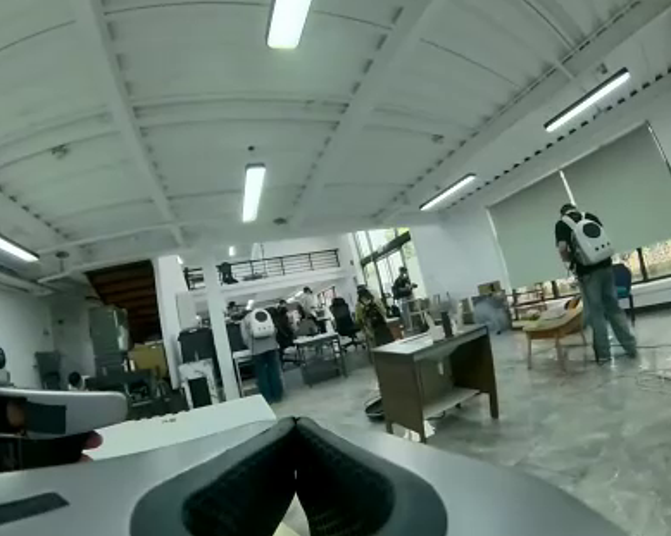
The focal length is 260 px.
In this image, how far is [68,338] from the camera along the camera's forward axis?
3.48 meters

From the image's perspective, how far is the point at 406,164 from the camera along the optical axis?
11.723 ft

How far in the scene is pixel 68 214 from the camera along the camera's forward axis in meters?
2.19

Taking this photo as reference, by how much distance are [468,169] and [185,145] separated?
4.04 meters

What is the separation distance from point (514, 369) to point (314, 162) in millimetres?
3343

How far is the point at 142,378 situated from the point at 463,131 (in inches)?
221.98

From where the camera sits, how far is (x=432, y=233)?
17.179 feet

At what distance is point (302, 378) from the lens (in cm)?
425.3

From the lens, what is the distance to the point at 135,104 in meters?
1.47

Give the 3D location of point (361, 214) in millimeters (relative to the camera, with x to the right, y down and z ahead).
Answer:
(490, -1003, 4887)

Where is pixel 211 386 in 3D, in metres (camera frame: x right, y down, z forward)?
(-1.692, 1.634, 3.089)

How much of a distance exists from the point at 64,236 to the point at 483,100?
217.41 inches

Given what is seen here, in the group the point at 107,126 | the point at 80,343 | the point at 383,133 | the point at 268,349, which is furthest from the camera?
the point at 80,343

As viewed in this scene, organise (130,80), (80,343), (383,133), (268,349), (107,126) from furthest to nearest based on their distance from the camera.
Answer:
(80,343) → (268,349) → (383,133) → (107,126) → (130,80)

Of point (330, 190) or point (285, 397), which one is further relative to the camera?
point (330, 190)

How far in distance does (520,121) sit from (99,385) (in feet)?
21.78

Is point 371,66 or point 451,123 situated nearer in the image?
point 371,66

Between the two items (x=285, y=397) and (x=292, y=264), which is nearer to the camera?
(x=285, y=397)

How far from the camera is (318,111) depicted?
7.388ft

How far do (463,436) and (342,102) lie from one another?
9.528 feet

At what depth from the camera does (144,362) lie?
10.590 feet

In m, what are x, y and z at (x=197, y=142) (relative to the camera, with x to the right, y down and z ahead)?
(-1.254, -1.214, 2.132)

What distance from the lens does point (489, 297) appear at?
467.9 cm
